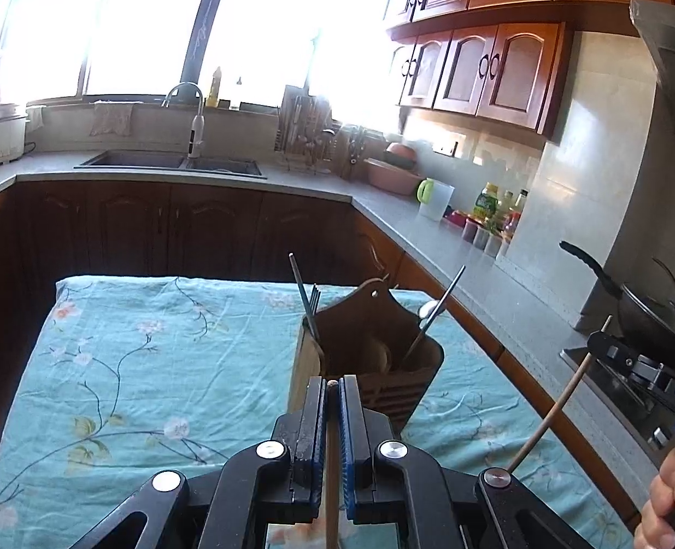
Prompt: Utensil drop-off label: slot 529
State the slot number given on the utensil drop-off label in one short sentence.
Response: The label gives slot 529.

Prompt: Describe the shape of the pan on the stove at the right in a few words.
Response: Round and bowl-like, with a long handle

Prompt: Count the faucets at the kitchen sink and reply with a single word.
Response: One

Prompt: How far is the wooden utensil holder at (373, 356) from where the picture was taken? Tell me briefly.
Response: From the lens, the wooden utensil holder at (373, 356) is about 32.9 cm away.

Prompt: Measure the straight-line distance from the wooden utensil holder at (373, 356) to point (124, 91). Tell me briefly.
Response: From the wooden utensil holder at (373, 356) to point (124, 91) it is 195.0 cm.

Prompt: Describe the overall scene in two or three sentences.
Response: A black gripper reaches over a table covered with a light blue floral cloth, where a brown holder contains some utensils. Behind it is a kitchen with dark wooden cabinets, a grey counter, a sink and bright windows. A dark pan sits on a stove at the right.

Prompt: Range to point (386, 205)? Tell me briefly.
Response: Point (386, 205) appears at a camera distance of 135.5 cm.

